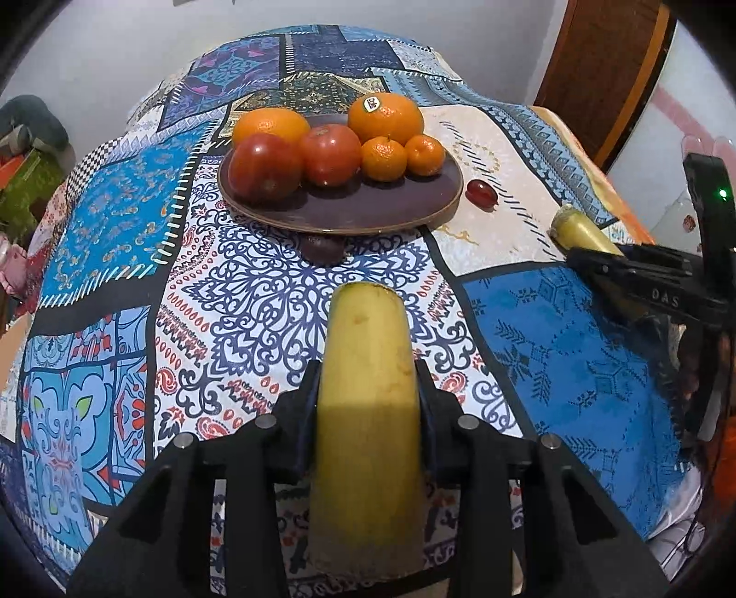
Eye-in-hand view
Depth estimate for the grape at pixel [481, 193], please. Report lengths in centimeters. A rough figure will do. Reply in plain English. Around 20 centimeters.
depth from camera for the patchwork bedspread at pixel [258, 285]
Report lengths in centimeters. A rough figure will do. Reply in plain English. Close to 14 centimeters.
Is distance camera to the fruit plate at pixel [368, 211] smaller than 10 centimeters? No.
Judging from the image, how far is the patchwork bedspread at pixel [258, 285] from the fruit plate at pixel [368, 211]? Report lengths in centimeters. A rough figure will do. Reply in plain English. 9 centimeters
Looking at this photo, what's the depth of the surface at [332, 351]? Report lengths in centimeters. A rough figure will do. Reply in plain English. Depth: 10 centimeters.
